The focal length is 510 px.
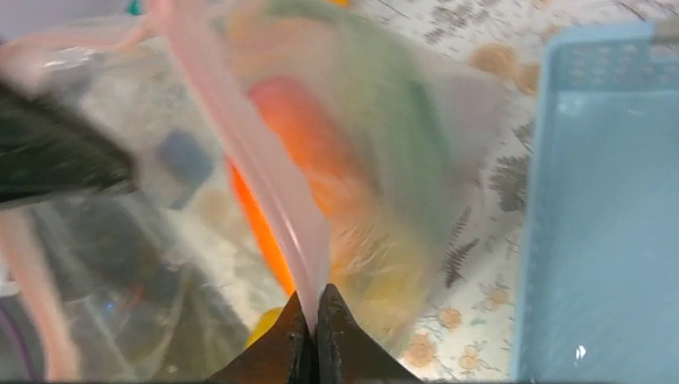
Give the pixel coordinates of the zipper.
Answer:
(255, 166)

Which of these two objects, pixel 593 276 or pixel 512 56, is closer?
pixel 593 276

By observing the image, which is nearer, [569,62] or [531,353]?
[569,62]

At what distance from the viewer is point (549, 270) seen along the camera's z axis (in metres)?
0.405

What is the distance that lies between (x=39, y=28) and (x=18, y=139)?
1.846ft

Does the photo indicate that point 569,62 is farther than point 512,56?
No

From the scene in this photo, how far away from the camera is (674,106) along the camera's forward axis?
39.5cm

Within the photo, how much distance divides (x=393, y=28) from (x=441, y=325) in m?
0.279

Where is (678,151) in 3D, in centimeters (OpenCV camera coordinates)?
(25.4, -3.0, 38.8)

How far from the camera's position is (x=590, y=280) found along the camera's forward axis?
0.393m

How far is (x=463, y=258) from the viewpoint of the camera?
0.431 metres

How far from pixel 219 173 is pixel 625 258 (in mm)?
384

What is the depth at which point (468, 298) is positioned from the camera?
1.391 ft

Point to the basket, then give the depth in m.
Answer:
(545, 235), 0.411 m

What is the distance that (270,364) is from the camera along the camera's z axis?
0.269 feet

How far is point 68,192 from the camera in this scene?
194 mm

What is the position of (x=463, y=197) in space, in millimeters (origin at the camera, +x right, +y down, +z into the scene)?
(106, 6, 441)

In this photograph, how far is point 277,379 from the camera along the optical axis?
0.245ft

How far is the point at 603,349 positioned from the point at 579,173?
13.8cm
